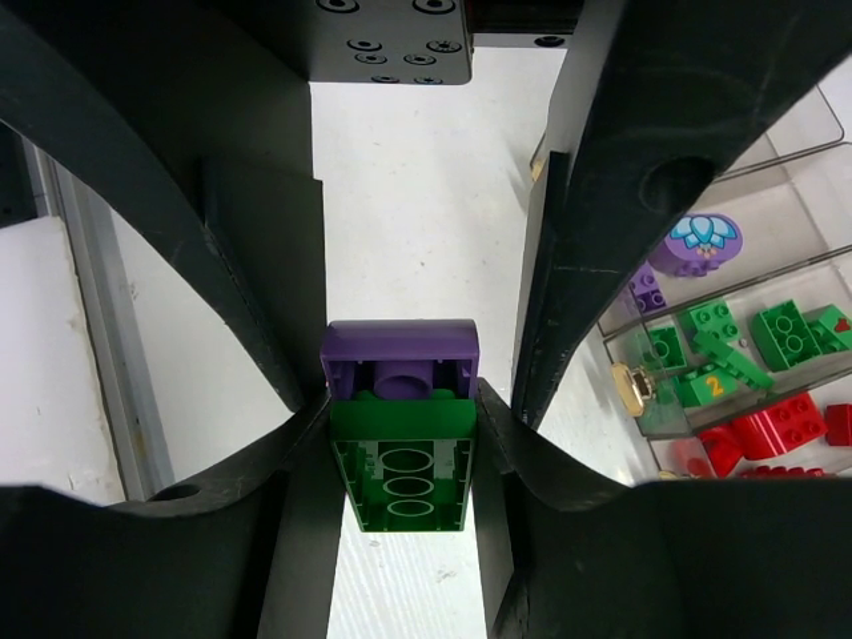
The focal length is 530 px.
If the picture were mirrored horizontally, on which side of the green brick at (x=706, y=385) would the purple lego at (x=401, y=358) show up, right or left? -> right
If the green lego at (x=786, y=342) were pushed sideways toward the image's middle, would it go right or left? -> left
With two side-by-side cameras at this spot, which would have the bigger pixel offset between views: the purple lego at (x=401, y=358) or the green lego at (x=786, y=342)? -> the purple lego
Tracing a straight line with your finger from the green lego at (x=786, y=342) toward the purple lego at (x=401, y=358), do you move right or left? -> left
